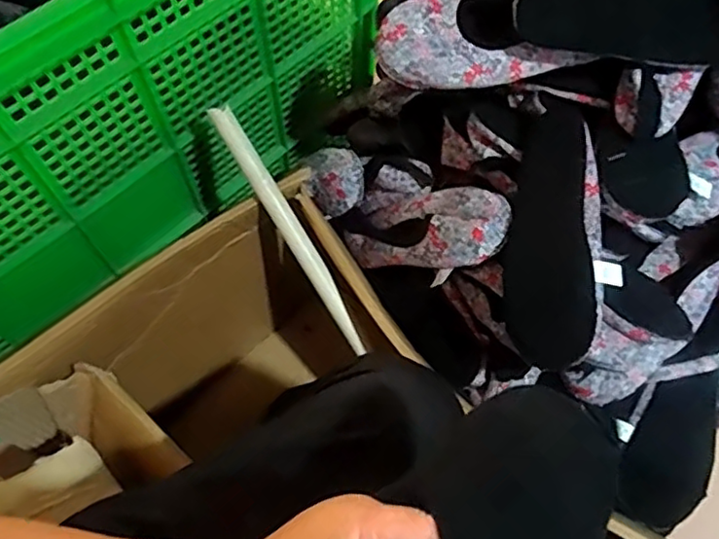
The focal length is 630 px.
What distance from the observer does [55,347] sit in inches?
26.17

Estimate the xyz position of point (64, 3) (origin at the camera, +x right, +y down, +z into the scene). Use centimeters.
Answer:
(-24.7, -22.3, 53.1)

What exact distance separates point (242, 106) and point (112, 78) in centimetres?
20.4

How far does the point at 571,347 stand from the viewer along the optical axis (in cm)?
58.5

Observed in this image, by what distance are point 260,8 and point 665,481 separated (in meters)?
0.714

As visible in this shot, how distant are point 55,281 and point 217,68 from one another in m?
0.396

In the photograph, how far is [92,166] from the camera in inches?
27.13

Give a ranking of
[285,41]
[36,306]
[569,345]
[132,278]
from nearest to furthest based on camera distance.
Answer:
[569,345]
[132,278]
[285,41]
[36,306]

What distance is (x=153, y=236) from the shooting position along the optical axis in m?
0.860

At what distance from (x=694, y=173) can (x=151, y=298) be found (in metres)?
0.601

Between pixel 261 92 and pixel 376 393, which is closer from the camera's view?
pixel 376 393

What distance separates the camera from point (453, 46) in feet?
2.094

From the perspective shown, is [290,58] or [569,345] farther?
[290,58]

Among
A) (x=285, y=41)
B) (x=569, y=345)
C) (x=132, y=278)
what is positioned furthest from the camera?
(x=285, y=41)

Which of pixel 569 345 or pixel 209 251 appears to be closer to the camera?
pixel 569 345

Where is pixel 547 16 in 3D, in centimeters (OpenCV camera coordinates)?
(18.0, -24.3, 60.6)

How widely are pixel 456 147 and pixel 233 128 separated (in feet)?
0.867

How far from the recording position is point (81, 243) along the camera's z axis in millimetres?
883

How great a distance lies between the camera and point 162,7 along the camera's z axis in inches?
24.31

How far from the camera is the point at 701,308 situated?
71.6cm

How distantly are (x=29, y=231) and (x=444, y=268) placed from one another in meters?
0.446

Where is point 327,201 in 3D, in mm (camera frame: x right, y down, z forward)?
(-41, -86, 801)

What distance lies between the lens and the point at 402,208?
2.462 feet
